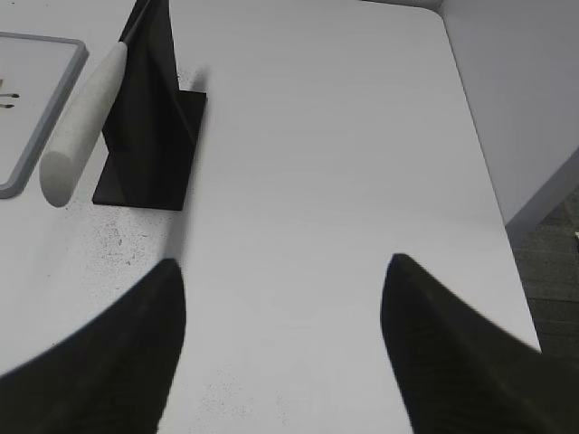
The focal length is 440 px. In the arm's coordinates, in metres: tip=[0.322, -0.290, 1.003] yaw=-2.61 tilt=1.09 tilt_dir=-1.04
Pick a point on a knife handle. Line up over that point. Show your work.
Knife handle: at (84, 118)
Where the gripper would land: below the picture
Gap right in the picture ≈ -0.112 m
Gap up in the picture ≈ 0.141 m
Picture right, in the arm's axes = (cos(yaw), sin(yaw)) = (cos(-2.61), sin(-2.61)) = (-0.862, -0.507)
Picture up, in the arm's axes = (-sin(yaw), cos(yaw)) = (0.507, -0.862)
Move = gap right × picture right + gap up × picture up = -0.112 × (-0.862, -0.507) + 0.141 × (0.507, -0.862) = (0.168, -0.065) m
Target = tip + move = (0.322, -0.290) + (0.168, -0.065) = (0.490, -0.355) m
Distance to move = √(0.168² + (-0.065)²) = 0.180 m
Lined up before moving (within 0.02 m)? 0.180 ≥ 0.02, so no
